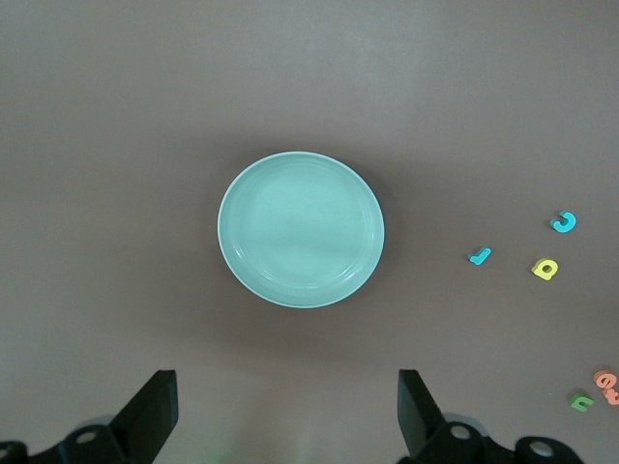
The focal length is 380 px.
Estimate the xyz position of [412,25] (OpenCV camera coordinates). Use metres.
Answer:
(0.102, -0.216, 0.381)

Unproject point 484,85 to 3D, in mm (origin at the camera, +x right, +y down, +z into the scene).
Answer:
(183, -161, 396)

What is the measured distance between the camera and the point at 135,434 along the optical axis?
4.57 inches

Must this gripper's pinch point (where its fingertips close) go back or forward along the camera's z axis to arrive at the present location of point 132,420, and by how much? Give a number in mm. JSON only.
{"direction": "back", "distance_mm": 51}

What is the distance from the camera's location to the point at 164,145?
439 millimetres

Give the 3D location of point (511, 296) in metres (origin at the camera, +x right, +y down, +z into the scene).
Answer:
(0.256, 0.077, 0.479)

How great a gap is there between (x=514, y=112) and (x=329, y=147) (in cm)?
20.4

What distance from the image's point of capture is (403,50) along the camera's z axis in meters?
0.389

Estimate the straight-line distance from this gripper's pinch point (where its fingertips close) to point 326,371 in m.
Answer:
0.396

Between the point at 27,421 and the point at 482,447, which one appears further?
the point at 27,421

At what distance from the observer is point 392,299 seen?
0.490 meters

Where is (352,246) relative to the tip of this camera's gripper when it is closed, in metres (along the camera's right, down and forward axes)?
(0.060, -0.050, 0.297)

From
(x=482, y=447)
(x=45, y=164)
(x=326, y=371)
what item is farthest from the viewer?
(x=326, y=371)

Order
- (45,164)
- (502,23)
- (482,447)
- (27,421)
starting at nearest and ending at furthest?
1. (482,447)
2. (502,23)
3. (45,164)
4. (27,421)

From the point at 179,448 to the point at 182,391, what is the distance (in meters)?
0.120

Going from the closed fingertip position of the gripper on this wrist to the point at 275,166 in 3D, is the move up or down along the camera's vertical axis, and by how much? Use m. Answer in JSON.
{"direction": "up", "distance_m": 0.142}

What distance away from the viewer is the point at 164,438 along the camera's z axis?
13.7cm

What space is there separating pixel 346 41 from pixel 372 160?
129 mm

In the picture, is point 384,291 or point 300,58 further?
point 384,291

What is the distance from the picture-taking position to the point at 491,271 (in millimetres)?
469

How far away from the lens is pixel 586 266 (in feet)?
1.506

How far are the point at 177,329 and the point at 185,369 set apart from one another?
71mm

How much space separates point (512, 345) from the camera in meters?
0.504

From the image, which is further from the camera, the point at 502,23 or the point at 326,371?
the point at 326,371

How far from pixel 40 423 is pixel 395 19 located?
78.1 cm

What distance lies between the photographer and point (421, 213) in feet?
1.473

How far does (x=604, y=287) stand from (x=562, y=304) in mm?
52
